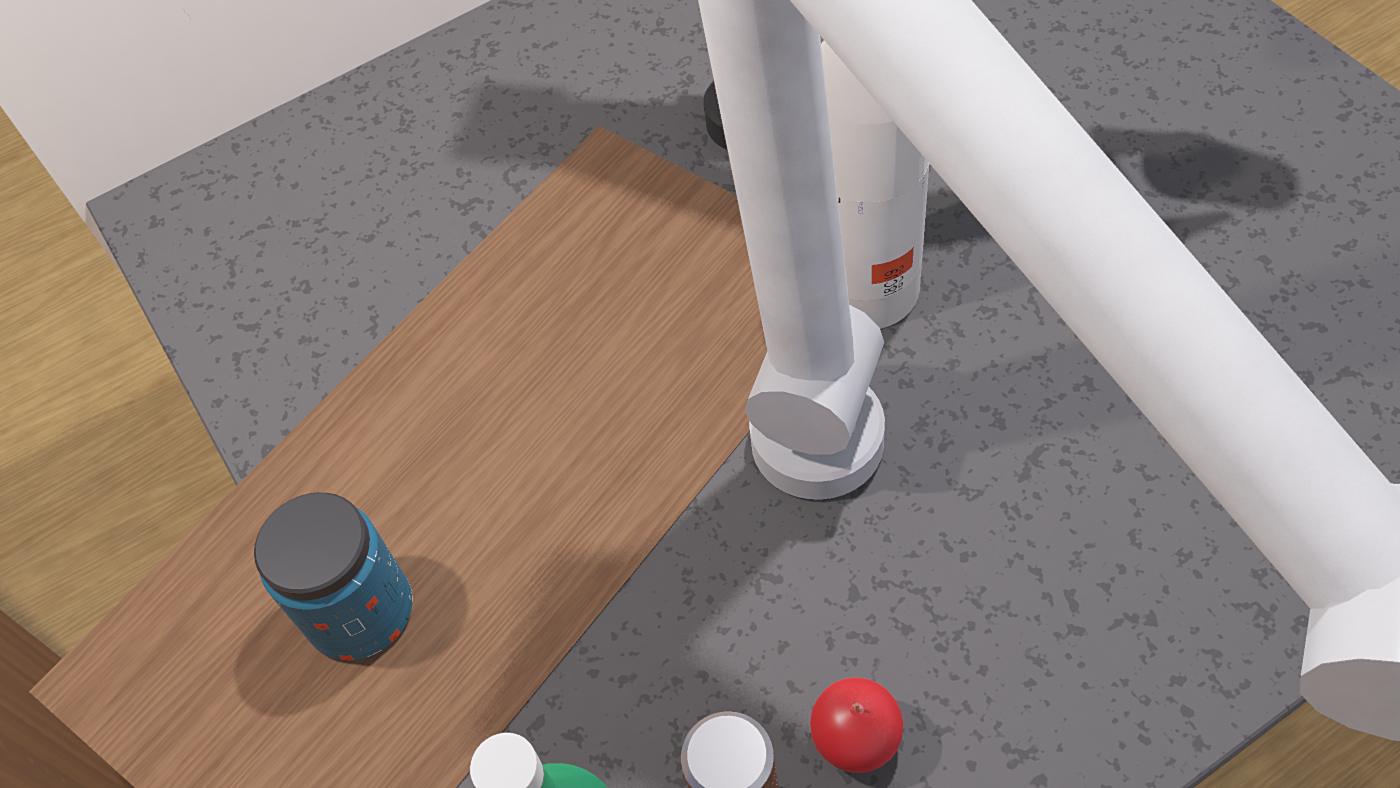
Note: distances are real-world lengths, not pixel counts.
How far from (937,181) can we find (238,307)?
60.6cm

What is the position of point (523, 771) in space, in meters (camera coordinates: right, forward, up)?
(-0.079, 0.610, -0.169)

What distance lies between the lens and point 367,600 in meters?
0.916

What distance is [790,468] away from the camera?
0.986m

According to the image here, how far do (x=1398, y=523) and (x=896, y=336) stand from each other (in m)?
0.555

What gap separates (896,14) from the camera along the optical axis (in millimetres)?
571

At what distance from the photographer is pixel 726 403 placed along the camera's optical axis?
3.486 feet

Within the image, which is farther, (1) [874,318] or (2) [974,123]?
(1) [874,318]

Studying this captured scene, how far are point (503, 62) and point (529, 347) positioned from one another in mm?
338

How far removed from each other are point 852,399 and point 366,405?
40.7 centimetres

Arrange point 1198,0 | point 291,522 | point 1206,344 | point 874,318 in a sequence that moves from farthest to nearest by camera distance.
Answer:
point 1198,0
point 874,318
point 291,522
point 1206,344

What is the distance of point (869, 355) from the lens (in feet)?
3.093

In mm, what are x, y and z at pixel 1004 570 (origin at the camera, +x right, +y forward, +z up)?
(216, 967, -125)

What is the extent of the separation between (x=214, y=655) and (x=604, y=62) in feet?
2.096

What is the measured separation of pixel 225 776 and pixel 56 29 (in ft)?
2.042

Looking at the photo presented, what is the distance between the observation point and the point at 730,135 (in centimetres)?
74.3

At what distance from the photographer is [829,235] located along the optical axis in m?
0.805

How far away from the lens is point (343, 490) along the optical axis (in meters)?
1.051

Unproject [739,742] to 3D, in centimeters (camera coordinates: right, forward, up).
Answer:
(2.3, 77.9, -19.9)

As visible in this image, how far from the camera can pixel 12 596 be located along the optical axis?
6.661 feet

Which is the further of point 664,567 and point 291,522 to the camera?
point 664,567

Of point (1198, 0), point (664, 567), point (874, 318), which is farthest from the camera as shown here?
point (1198, 0)

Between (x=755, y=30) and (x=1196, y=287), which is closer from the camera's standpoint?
(x=1196, y=287)
